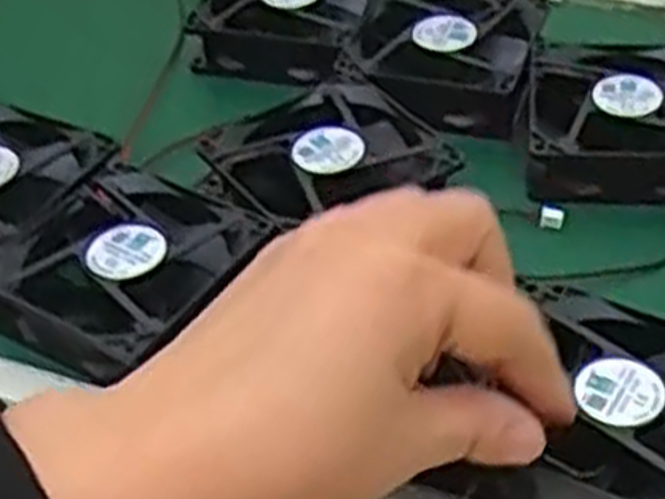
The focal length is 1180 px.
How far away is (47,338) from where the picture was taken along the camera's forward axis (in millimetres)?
444

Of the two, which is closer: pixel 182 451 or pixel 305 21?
pixel 182 451

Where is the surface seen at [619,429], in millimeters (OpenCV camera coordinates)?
(87, 55, 353)

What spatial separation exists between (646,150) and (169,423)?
25.8cm

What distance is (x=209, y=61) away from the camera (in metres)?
0.554

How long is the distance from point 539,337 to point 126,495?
12.0 cm

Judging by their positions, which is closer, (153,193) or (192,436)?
(192,436)

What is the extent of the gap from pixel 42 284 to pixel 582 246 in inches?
7.95

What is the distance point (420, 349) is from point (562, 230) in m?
0.178

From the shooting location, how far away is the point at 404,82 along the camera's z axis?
510 millimetres

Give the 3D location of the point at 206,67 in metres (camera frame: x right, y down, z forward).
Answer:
(-0.058, -0.084, 0.558)

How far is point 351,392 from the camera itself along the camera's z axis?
0.285 meters

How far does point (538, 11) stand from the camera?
21.00 inches

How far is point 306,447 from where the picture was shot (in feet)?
0.925

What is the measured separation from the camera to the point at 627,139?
46.6cm

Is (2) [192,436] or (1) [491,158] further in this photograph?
(1) [491,158]

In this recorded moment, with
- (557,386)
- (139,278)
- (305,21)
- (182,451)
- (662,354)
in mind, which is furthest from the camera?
(305,21)

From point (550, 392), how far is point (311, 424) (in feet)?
0.282

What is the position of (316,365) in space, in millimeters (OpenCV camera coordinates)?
(-4, 28, 281)

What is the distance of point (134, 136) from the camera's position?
544 millimetres

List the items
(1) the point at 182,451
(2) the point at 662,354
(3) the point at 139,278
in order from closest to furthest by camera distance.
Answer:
(1) the point at 182,451 < (2) the point at 662,354 < (3) the point at 139,278

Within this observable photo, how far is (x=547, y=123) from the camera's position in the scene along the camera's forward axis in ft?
1.561

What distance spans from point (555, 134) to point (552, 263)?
0.060 meters
